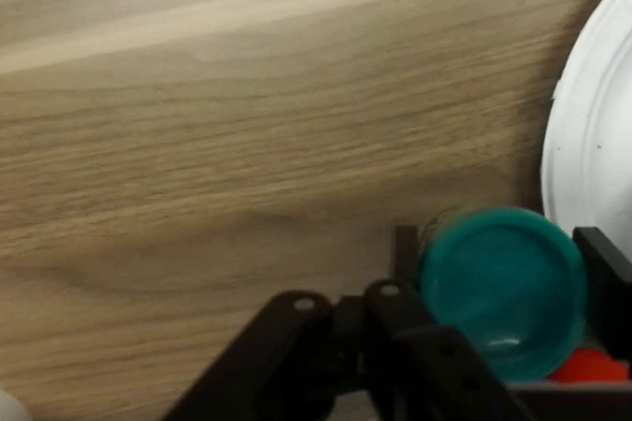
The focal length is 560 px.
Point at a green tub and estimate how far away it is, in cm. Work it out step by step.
Pixel: (504, 299)
Edge pixels: (446, 225), (575, 347)
Span in the image = √((575 - 446)² + (347 - 225)²) = 178 px
True span ≈ 5.1 cm
Depth = focal length × true span / span in the image = 560 × 5.1 / 178 = 16.0 cm
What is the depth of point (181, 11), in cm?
22.3
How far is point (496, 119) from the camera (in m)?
0.239
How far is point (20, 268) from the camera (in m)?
0.244
